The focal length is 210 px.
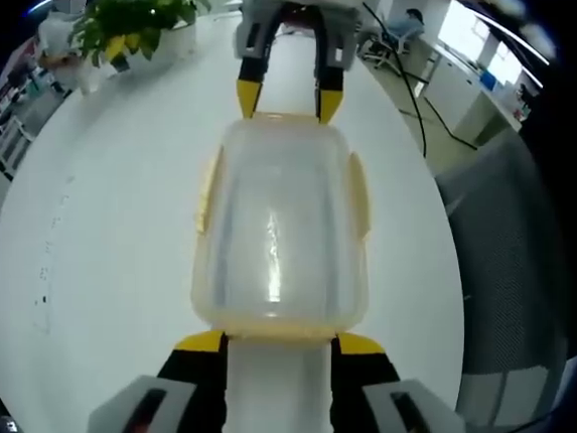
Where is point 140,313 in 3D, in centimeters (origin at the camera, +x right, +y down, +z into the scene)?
(-14.7, 9.3, 15.7)

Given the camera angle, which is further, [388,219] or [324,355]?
[388,219]

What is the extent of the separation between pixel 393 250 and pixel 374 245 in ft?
0.082

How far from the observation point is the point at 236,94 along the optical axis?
319mm

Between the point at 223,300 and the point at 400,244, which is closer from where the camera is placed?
the point at 223,300

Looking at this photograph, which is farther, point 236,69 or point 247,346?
point 236,69

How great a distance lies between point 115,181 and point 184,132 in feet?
0.409

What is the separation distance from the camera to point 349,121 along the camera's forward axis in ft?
1.008

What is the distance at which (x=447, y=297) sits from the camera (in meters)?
0.192

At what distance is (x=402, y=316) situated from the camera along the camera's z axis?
0.590 feet

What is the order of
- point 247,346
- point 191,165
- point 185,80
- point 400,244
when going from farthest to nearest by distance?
point 185,80 > point 191,165 > point 400,244 > point 247,346

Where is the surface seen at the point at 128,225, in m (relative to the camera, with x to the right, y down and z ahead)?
(-0.187, 0.006, 0.198)

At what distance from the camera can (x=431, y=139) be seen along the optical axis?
5.711ft

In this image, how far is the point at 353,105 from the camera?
13.18 inches

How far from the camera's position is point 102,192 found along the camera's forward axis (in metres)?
0.215

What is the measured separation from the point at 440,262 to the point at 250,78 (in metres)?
0.287

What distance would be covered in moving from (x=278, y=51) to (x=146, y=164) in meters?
0.451

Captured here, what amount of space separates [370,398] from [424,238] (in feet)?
0.758

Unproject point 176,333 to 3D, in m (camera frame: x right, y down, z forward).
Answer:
(-0.103, 0.106, 0.155)

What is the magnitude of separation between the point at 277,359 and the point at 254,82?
240mm

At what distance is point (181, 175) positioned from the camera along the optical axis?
232 millimetres

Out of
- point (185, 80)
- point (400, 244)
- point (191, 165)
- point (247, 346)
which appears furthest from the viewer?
point (185, 80)

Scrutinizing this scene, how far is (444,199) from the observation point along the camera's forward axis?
271 millimetres
